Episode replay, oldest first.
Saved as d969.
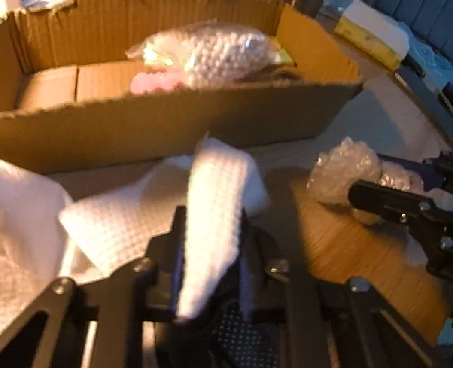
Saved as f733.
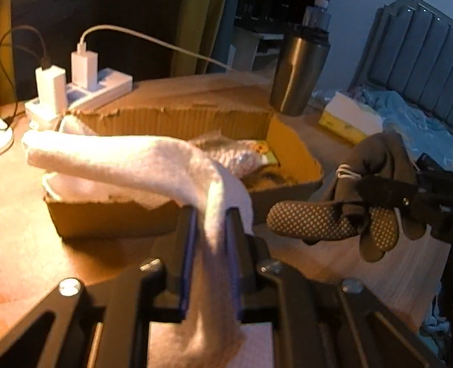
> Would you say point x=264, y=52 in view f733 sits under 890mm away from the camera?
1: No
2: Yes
1
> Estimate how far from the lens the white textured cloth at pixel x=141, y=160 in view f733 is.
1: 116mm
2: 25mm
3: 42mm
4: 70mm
1
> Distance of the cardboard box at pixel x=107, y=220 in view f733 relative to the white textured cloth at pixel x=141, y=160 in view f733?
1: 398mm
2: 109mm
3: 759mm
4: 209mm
2
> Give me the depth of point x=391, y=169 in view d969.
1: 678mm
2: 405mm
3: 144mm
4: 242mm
3
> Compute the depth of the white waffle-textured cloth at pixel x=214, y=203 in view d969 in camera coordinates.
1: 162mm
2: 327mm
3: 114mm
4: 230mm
3
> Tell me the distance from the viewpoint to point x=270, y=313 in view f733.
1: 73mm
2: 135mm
1
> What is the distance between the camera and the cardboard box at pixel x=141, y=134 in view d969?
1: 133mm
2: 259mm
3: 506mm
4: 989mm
1
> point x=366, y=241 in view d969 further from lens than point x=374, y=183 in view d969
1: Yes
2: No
1
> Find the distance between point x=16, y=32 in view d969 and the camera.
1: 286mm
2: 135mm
2
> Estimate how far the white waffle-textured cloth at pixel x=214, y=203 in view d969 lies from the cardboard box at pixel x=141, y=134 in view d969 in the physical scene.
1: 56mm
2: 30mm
1
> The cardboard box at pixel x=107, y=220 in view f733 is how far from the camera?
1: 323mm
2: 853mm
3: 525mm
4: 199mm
4
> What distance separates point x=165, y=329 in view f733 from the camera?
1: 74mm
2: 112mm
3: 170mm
2
